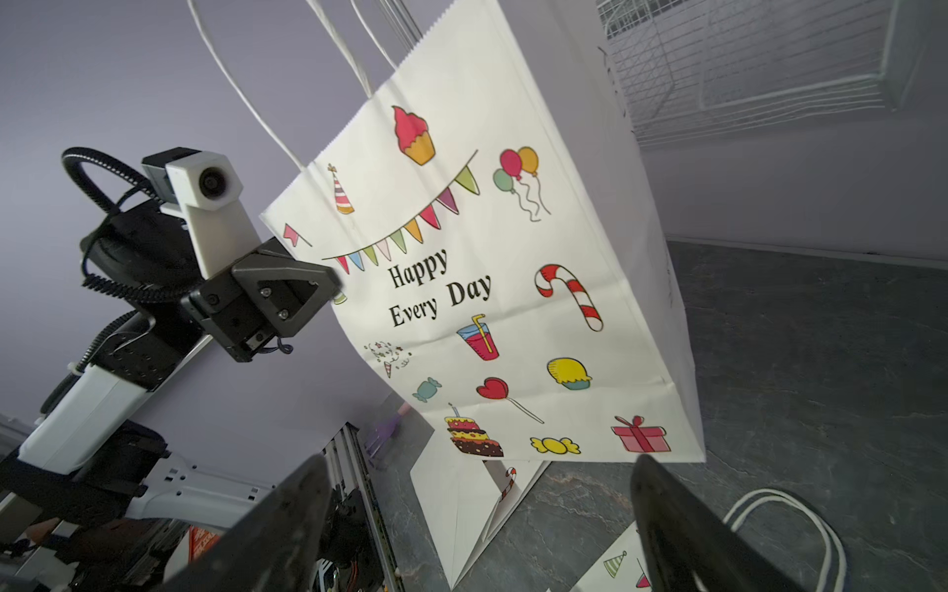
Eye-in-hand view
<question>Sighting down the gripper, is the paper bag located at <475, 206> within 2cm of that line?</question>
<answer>No.</answer>
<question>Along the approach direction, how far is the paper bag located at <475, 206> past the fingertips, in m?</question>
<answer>Roughly 0.093m.</answer>
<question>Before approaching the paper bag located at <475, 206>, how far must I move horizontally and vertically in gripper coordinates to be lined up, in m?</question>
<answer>Left: 0.002m, then up: 0.050m.</answer>
